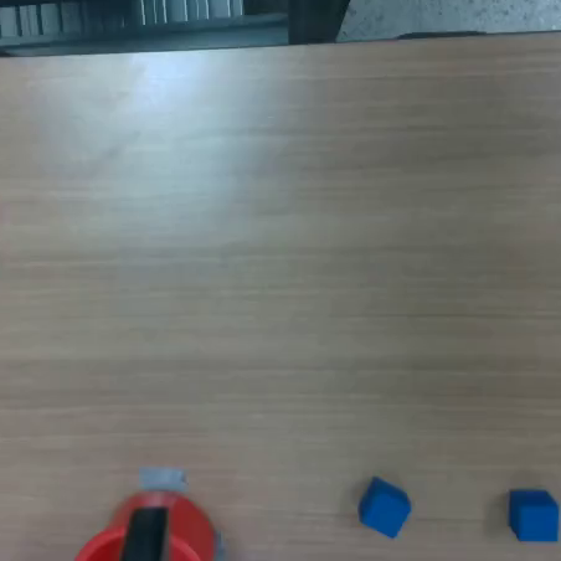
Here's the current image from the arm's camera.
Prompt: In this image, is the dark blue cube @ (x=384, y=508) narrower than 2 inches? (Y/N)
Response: Y.

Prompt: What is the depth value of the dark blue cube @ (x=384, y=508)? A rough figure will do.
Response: About 20 inches.

